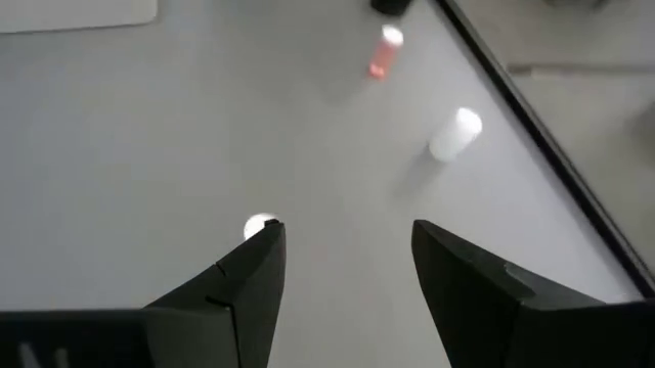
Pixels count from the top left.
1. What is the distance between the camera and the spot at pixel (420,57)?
49 centimetres.
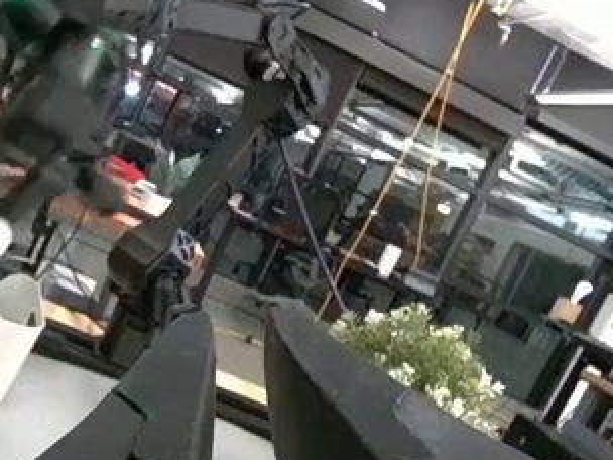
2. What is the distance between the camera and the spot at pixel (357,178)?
460 centimetres.
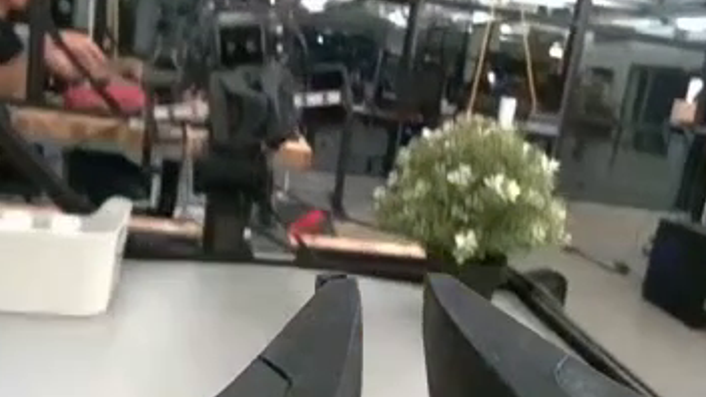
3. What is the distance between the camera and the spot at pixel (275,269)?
76 centimetres.
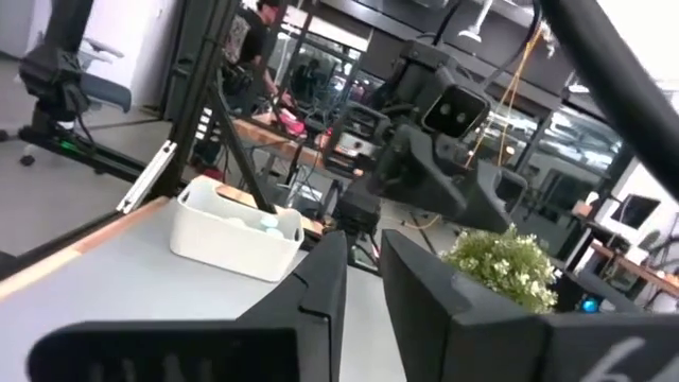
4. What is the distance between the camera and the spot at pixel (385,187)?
25 centimetres.
